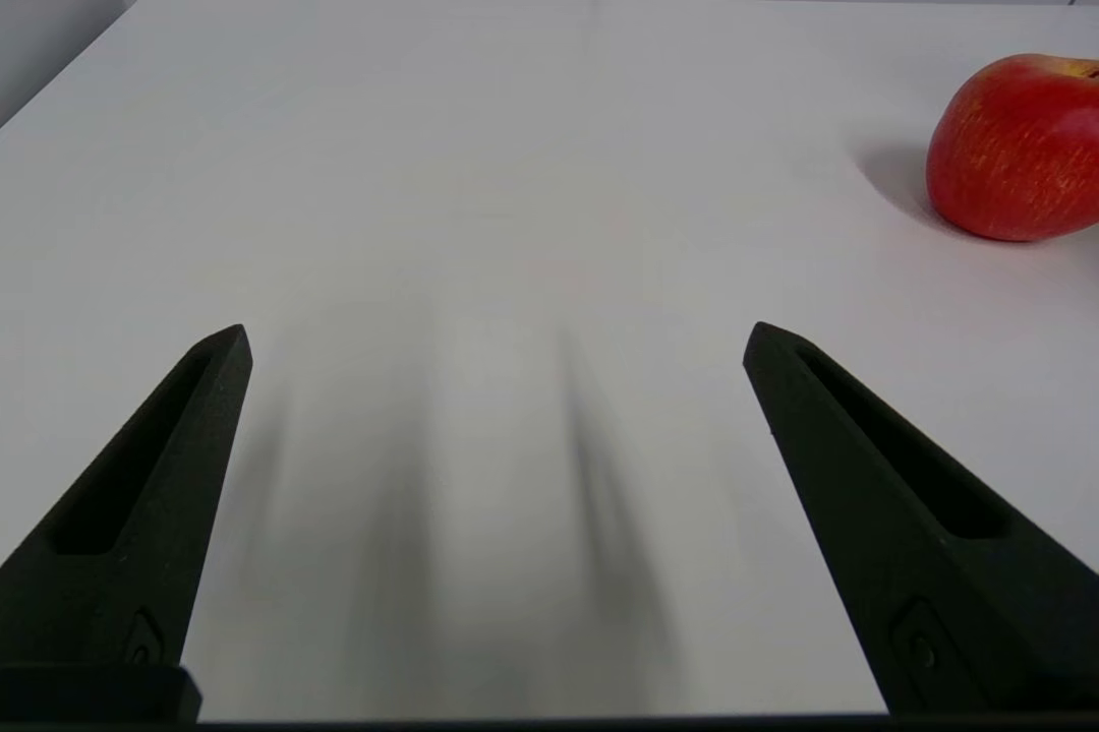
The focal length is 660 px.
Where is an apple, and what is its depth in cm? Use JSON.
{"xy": [1013, 148], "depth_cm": 28.6}
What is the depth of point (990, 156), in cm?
29.2
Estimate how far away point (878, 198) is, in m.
0.336
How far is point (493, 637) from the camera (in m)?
0.176
